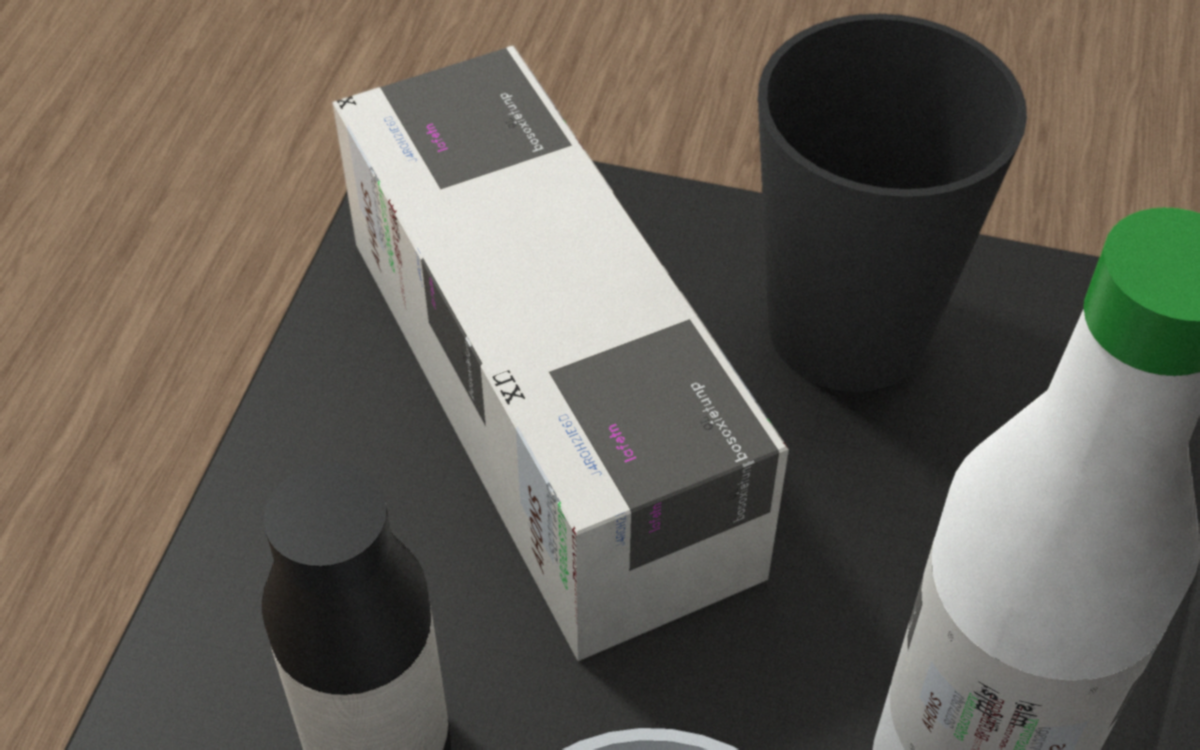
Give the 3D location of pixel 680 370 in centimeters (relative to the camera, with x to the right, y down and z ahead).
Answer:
(2.5, -0.1, 50.4)

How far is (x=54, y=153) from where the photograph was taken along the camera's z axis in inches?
64.08

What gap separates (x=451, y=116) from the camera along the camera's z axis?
57.3 cm

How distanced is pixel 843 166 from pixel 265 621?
276 millimetres

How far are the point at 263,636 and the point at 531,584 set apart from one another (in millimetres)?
88

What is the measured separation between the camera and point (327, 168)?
1.616 meters

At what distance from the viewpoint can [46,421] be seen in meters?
1.423

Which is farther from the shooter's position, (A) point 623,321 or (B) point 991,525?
(A) point 623,321

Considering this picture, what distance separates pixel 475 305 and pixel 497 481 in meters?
0.062

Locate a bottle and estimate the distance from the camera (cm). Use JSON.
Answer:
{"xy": [1068, 524], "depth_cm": 36.4}

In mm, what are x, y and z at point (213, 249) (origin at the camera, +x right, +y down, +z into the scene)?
(-364, -118, 1548)

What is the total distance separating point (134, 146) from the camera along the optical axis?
64.32 inches

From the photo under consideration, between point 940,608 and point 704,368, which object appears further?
point 704,368

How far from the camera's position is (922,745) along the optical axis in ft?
1.484

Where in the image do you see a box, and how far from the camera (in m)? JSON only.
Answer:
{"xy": [561, 351], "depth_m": 0.508}

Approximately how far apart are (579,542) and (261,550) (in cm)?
13.5

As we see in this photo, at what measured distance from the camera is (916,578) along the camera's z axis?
546 mm

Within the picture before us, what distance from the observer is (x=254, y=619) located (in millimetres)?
536

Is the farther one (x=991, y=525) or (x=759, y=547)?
(x=759, y=547)
